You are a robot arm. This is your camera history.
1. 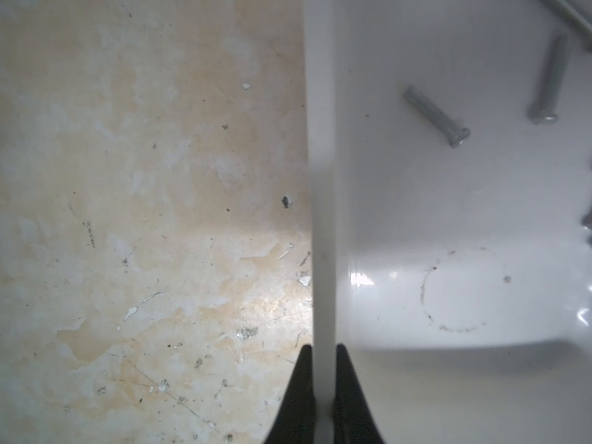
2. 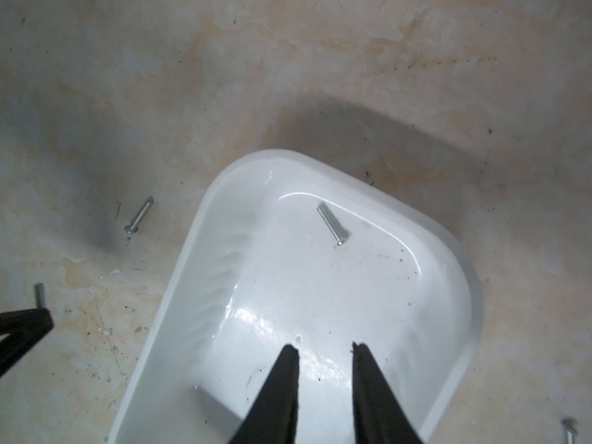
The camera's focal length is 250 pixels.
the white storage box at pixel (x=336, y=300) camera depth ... 194mm
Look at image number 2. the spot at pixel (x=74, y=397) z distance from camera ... 262mm
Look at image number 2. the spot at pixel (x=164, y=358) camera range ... 181mm
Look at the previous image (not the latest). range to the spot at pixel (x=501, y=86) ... 108mm
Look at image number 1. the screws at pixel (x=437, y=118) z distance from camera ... 115mm
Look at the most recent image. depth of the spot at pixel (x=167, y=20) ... 230mm
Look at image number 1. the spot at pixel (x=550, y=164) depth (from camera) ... 111mm
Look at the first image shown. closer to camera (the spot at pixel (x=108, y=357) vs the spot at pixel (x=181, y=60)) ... the spot at pixel (x=181, y=60)
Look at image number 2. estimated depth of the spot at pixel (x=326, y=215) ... 194mm
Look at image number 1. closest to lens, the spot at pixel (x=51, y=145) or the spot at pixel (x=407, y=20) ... the spot at pixel (x=407, y=20)
